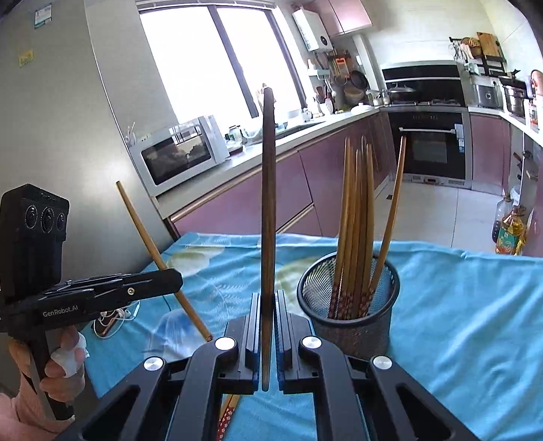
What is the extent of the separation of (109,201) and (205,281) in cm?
36.6

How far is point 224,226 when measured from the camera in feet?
2.95

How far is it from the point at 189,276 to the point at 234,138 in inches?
51.77

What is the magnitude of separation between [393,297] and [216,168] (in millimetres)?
959

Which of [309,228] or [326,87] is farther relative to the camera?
[326,87]

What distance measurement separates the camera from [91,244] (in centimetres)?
46.7

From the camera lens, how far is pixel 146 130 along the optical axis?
1.11 m

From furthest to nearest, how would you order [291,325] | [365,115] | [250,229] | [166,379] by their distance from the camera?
[365,115] > [250,229] > [291,325] > [166,379]

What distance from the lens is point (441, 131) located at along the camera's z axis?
5.030 feet

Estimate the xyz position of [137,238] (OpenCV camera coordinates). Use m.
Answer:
(-0.377, 0.042, 0.568)

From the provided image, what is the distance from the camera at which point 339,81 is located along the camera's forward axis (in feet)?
7.35

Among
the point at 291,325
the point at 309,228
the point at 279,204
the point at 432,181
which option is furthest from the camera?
the point at 432,181

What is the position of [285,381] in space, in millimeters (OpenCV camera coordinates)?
(5, 53, 63)

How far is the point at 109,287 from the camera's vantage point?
4.72 inches

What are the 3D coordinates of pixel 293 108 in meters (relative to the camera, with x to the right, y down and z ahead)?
(0.227, -1.129, 2.112)

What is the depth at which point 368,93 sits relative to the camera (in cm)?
217.2

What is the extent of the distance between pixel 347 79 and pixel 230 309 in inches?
110.20

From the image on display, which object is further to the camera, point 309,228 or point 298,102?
point 298,102

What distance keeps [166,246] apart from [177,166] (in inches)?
17.11

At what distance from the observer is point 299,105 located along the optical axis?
2.21 metres

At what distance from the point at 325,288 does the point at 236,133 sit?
152.1 cm

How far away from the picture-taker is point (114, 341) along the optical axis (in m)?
0.32

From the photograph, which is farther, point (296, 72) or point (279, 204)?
point (296, 72)
